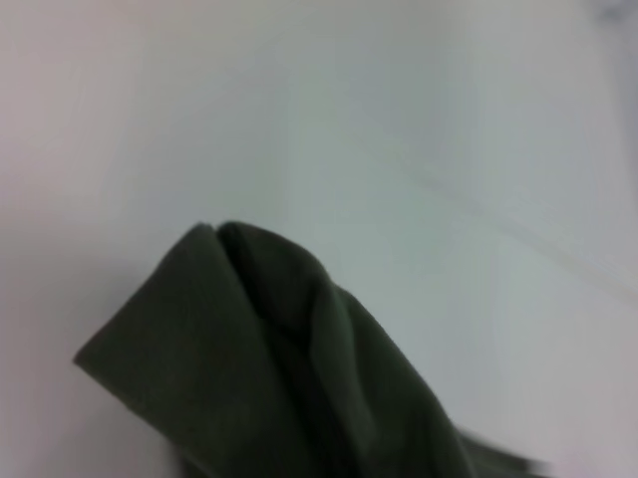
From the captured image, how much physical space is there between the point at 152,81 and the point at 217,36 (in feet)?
0.244

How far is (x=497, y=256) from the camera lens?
1.934 ft

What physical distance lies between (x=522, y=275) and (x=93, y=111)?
456mm

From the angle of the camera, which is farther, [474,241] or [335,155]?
[474,241]

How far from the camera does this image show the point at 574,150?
2.823 ft

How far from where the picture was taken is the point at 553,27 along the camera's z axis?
0.964 m

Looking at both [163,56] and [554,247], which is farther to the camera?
[554,247]

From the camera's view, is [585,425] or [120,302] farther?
[585,425]

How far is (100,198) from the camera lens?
0.986 feet

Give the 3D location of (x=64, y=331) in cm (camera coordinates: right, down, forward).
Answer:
(-10.8, 3.9, 26.7)

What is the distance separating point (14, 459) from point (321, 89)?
1.082 ft

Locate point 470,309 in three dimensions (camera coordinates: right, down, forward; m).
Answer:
(0.135, 0.057, 0.521)

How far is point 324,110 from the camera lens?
1.511 ft

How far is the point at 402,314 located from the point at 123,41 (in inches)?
10.32

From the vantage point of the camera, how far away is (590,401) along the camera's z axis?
0.642 metres

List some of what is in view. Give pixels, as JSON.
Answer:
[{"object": "shirt", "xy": [280, 367]}]

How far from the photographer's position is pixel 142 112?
33.7cm

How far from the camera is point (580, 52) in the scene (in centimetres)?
103.2
